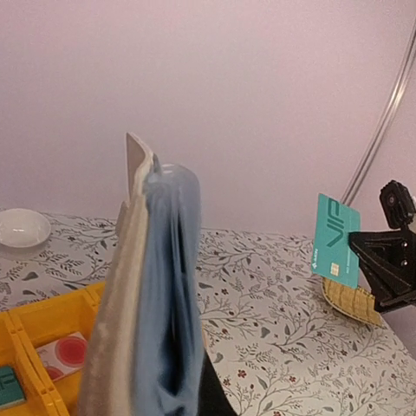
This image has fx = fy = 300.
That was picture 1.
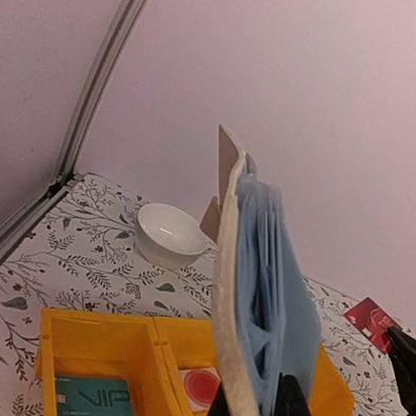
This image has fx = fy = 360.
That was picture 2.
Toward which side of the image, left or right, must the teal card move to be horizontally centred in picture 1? Left
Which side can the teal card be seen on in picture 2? Left
